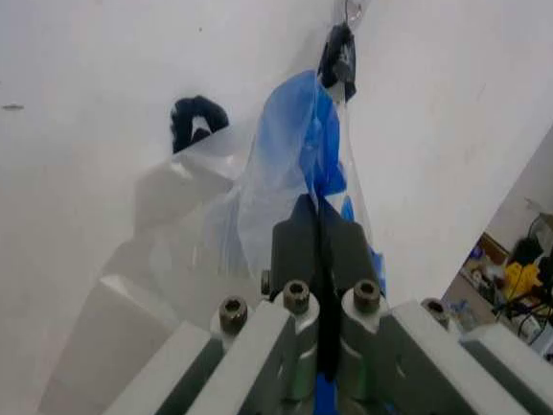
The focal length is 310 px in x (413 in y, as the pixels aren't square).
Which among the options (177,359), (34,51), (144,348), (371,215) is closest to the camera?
(177,359)

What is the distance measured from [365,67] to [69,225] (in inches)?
12.79

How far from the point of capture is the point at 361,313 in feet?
0.267

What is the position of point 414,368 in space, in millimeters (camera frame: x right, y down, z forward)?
(30, 26, 66)

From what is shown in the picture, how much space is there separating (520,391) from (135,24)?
281 millimetres

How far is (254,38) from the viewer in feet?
0.956

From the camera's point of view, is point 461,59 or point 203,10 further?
point 461,59

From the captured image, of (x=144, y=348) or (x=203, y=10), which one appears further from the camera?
(x=144, y=348)

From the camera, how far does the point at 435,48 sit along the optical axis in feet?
1.261

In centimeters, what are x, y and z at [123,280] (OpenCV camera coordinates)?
(-15.9, 5.7, 32.7)

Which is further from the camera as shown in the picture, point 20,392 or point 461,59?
point 461,59

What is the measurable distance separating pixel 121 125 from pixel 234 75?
10.5 cm

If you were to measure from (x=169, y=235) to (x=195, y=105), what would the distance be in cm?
10.7

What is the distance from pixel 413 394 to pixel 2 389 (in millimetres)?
406

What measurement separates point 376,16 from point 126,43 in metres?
0.249

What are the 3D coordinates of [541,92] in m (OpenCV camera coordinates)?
(0.447, -0.146, 0.512)

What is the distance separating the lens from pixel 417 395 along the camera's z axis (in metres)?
0.067

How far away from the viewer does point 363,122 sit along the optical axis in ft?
1.256

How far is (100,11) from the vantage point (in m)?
0.236

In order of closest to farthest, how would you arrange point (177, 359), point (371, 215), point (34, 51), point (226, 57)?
1. point (177, 359)
2. point (34, 51)
3. point (226, 57)
4. point (371, 215)

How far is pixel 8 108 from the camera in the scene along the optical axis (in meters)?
0.235

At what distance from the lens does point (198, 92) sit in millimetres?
290

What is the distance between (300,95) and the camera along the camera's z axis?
5.84 inches
